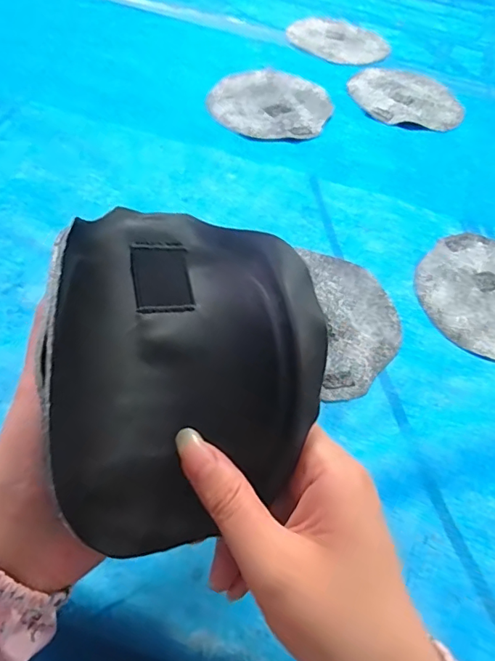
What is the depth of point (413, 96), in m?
0.641
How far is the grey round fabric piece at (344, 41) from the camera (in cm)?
72.3
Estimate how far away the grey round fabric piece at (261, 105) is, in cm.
60.4
